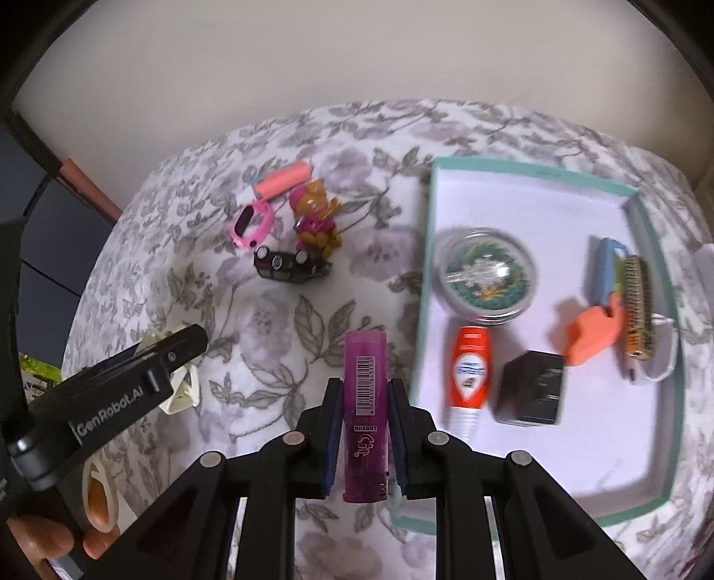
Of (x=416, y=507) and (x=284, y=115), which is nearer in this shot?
(x=416, y=507)

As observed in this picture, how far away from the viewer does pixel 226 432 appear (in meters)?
0.210

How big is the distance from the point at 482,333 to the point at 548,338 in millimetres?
59

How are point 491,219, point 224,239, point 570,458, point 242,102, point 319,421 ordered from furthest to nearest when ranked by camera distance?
point 242,102 > point 224,239 > point 491,219 > point 570,458 > point 319,421

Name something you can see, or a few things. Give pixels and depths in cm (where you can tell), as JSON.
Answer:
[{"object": "pink watch", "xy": [252, 223], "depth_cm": 29.9}, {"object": "purple lighter", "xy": [364, 402], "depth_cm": 11.6}, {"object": "brush", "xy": [636, 304]}, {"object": "round clear case", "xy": [487, 277]}, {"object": "black toy car", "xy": [288, 266], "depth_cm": 22.3}, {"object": "coral roll", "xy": [284, 181], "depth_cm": 27.9}]

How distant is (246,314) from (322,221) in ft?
0.371

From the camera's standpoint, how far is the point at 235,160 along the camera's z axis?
0.385 metres

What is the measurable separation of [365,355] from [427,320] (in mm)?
82

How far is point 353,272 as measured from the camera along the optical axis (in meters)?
0.234

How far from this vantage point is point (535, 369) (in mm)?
120

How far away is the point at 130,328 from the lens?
0.308 meters

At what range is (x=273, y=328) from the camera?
9.27 inches

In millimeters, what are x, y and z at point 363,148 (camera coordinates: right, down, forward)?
(1, -204, 294)

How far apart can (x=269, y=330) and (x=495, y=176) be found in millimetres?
259

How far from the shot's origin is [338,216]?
26.2 cm

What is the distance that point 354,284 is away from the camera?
23.0 cm

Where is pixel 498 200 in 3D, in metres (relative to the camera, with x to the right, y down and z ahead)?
(0.128, -0.106, 0.219)

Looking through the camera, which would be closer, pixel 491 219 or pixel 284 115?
pixel 491 219
